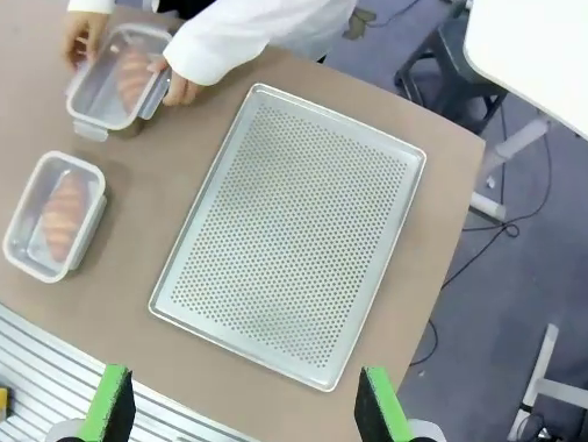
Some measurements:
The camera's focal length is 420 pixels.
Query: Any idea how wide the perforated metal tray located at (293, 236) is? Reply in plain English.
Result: About 12.2 in across.
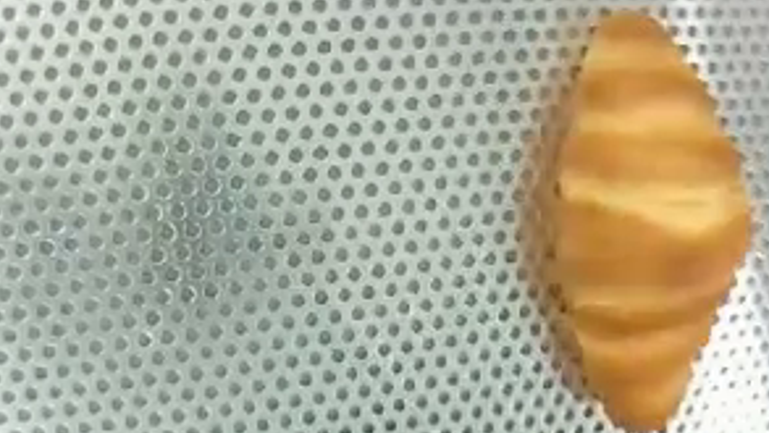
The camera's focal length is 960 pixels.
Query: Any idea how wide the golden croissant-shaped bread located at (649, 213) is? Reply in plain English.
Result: About 2.6 in across.
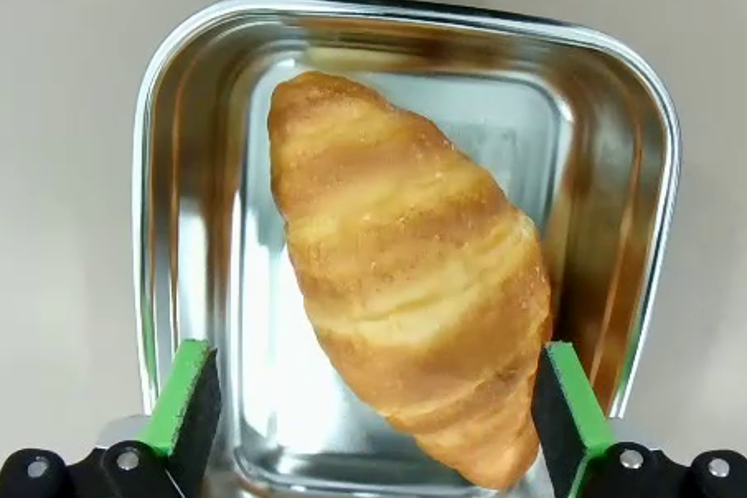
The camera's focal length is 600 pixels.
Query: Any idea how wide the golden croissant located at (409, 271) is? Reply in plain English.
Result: About 2.5 in across.
